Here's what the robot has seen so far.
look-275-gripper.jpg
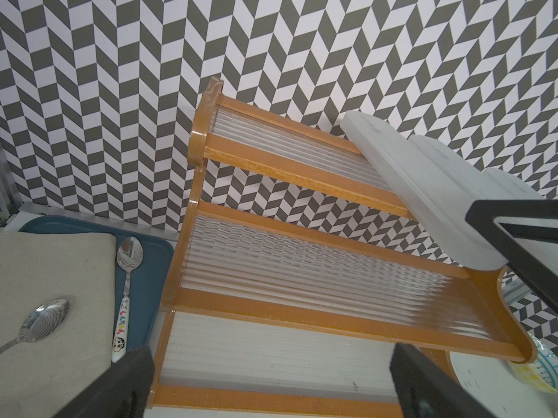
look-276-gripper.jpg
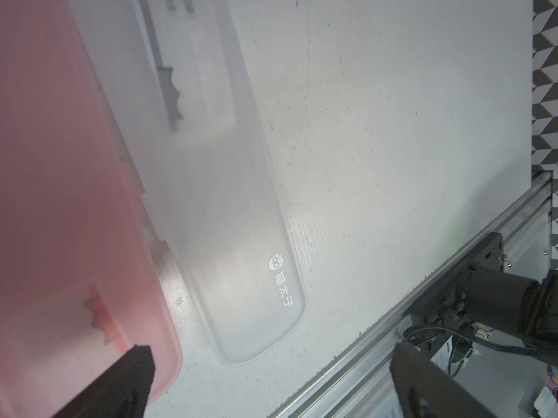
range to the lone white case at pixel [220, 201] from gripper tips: 9.4 cm.
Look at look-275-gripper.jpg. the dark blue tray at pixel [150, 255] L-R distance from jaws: 19.0 cm to the left.
